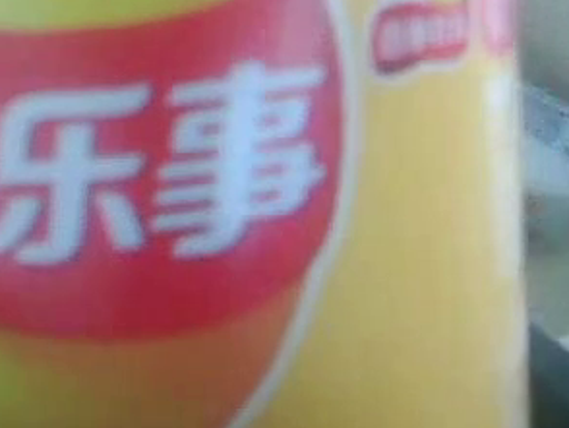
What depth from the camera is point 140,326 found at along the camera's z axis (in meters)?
0.07

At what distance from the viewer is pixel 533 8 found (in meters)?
0.43

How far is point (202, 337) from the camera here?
68 millimetres

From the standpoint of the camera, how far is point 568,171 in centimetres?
40.7
